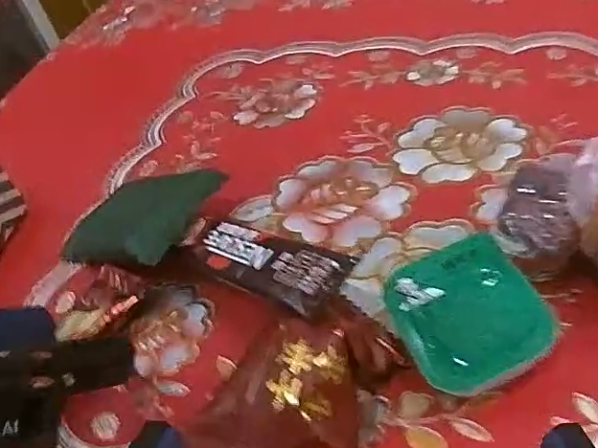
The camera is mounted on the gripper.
Q: Set the gripper width for the bright green packet: how wide is it? Reply in plain English.
A: Something like 43 millimetres.
